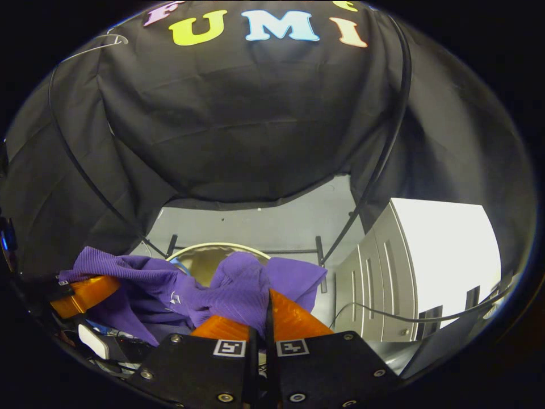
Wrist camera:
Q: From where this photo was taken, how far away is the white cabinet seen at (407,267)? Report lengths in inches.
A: The depth of the white cabinet seen at (407,267) is 10.6 in.
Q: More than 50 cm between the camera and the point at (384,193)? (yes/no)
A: yes
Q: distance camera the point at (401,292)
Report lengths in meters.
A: Along the camera's viewing axis, the point at (401,292) is 0.263 m out.
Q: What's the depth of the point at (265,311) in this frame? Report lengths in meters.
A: The distance from the camera to the point at (265,311) is 0.106 m.
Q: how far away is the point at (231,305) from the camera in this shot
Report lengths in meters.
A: From where the picture was taken, the point at (231,305) is about 0.106 m away.
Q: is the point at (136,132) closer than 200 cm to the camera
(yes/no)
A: yes
